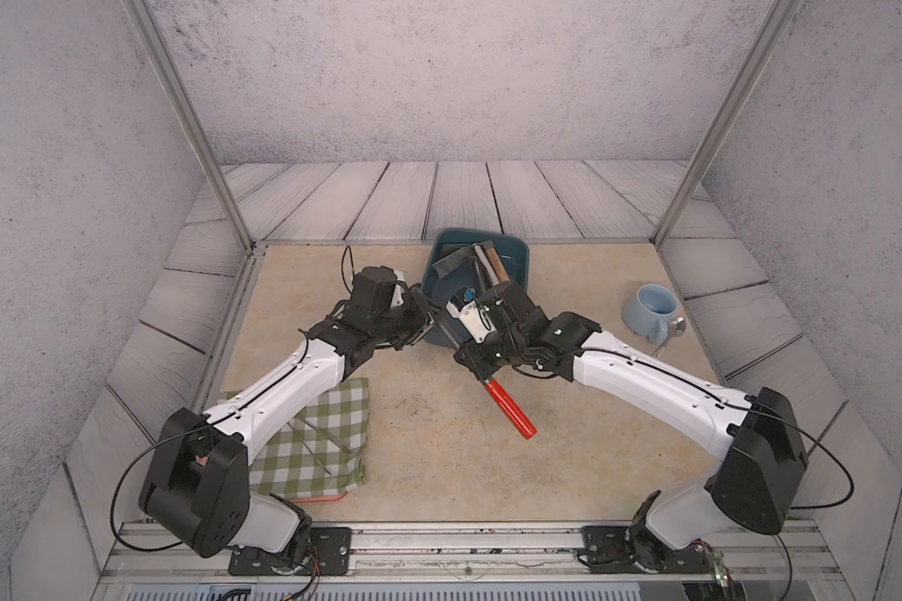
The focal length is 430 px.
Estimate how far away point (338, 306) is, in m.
0.662
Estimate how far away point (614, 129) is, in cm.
101.2
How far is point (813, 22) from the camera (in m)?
0.764
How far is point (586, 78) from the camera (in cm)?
92.0
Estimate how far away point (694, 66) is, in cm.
90.4
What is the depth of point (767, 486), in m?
0.412
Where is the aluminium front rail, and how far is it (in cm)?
(752, 548), 76.5 cm
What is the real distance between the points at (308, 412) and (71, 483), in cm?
38.4
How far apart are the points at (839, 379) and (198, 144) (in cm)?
133.5
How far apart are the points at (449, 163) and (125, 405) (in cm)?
83.7
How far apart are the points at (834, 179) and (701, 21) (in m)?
0.380
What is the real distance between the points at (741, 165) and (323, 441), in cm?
105.6
